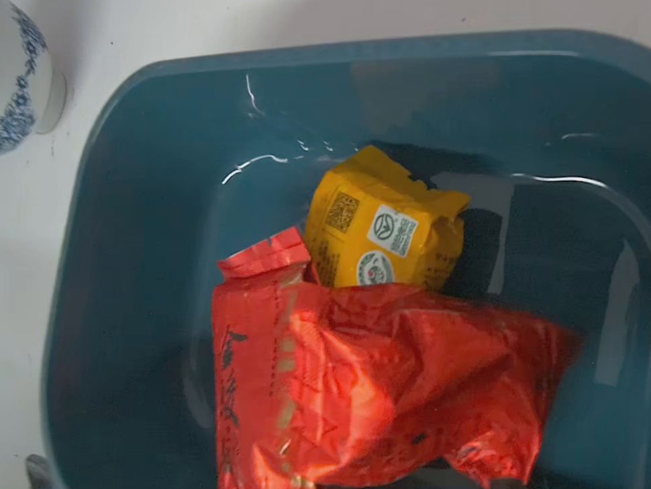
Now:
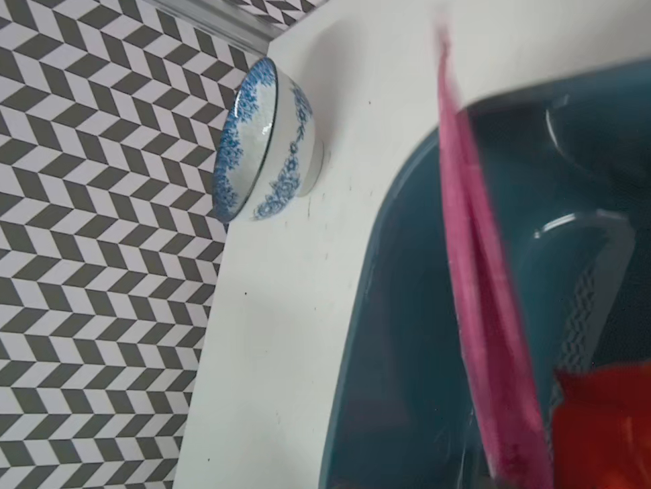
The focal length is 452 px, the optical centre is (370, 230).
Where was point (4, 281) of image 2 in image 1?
out of view
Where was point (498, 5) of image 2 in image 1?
out of view
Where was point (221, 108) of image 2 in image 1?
out of view
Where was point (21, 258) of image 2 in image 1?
out of view
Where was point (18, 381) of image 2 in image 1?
out of view
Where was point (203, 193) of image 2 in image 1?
out of view
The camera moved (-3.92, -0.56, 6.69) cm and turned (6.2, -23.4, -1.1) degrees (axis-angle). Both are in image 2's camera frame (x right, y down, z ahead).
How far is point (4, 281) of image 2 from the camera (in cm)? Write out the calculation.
Same point in image 1: out of view, so can't triangulate
Depth ≈ 45.2 cm
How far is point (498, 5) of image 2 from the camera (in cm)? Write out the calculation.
Same point in image 1: out of view, so can't triangulate
Depth ≈ 24.7 cm
